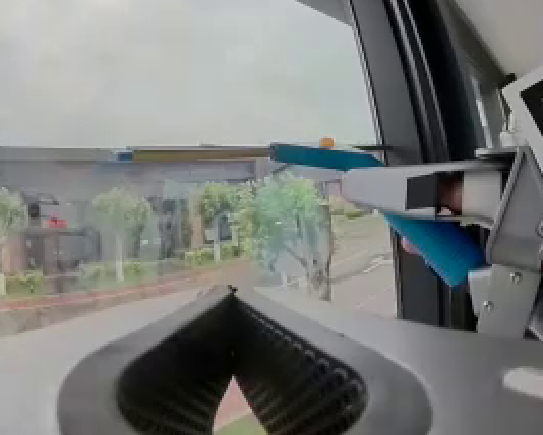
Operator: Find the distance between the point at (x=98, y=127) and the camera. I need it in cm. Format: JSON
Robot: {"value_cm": 20.7}
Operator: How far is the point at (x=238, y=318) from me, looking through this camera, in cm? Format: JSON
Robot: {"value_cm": 10.7}
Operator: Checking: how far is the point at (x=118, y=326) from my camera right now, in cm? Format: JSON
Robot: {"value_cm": 8.1}
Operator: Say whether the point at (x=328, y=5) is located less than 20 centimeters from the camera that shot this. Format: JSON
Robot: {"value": false}
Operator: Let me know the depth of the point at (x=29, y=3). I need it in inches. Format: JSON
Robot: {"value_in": 5.9}
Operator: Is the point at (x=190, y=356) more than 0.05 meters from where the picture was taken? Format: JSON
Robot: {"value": true}
